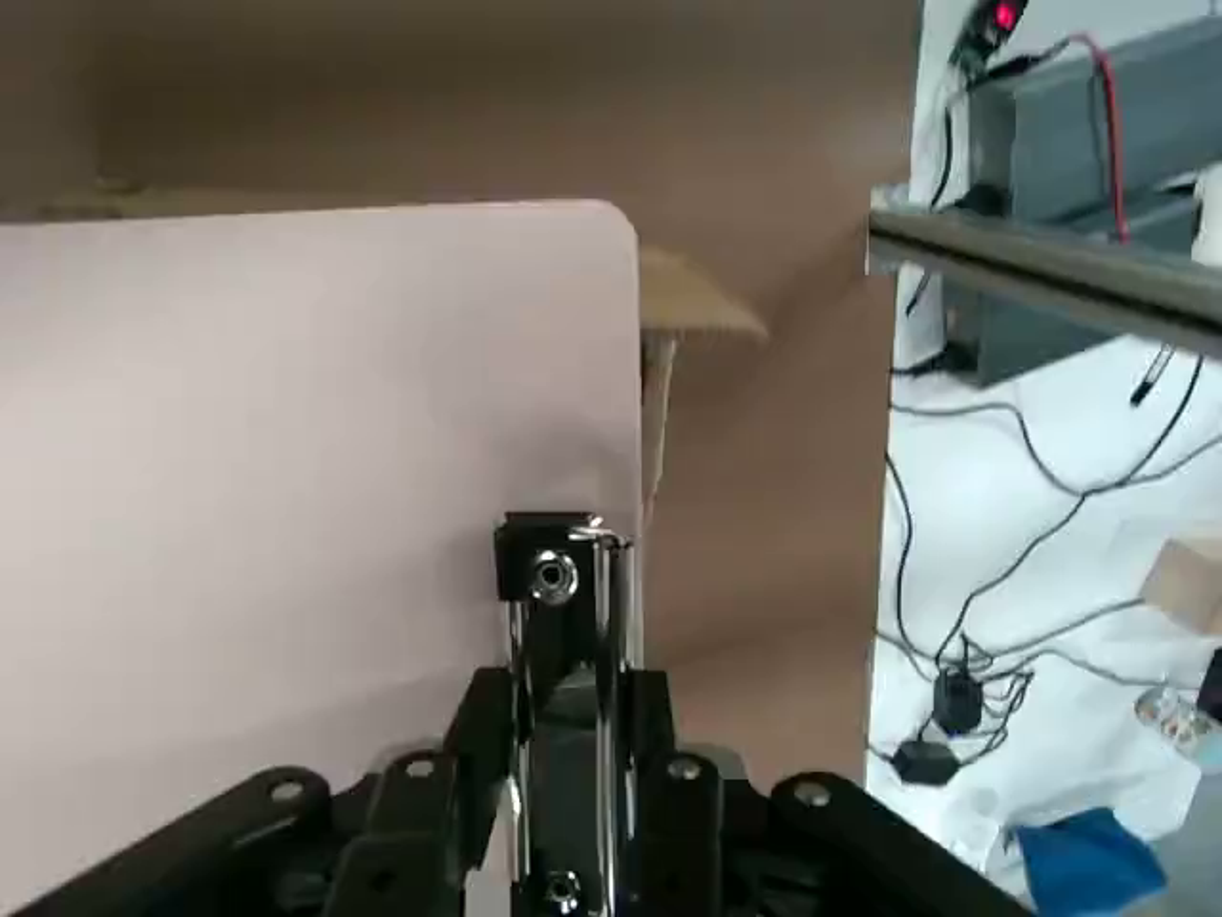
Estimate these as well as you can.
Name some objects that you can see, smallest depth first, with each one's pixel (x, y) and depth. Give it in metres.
white board: [258, 474], 0.159 m
cardboard box: [680, 300], 0.326 m
metal bar: [1175, 300], 0.397 m
red cable: [1100, 58], 0.609 m
gray metal box: [1039, 136], 0.615 m
black cable: [942, 360], 0.735 m
black power adapter: [957, 694], 0.970 m
black power adapter: [917, 761], 0.998 m
blue cloth: [1087, 862], 1.160 m

